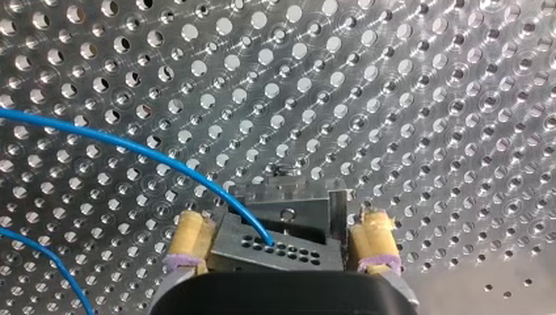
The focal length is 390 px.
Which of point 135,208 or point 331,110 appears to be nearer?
point 331,110

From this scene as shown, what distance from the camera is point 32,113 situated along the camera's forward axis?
0.241 meters

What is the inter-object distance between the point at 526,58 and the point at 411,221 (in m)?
0.123

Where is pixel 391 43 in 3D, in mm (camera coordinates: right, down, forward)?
(65, -72, 229)

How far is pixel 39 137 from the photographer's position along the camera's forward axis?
24.9 centimetres

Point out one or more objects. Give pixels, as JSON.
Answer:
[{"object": "grey metal bracket", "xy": [289, 197]}, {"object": "connector", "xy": [289, 253]}]

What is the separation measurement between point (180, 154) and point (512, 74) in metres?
0.210

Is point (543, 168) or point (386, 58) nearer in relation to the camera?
point (386, 58)

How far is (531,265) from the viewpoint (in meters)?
0.296

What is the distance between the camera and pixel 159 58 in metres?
0.229

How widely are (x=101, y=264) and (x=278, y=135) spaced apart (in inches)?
6.43

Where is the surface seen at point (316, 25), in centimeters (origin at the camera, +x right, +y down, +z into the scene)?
(2.1, -8.1, 22.4)

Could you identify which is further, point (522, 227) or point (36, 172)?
point (522, 227)

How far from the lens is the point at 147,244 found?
0.931 feet

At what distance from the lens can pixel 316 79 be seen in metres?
0.237

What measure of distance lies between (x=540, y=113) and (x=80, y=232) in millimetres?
315

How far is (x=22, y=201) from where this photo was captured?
26.7cm

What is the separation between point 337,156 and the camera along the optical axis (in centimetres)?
25.7
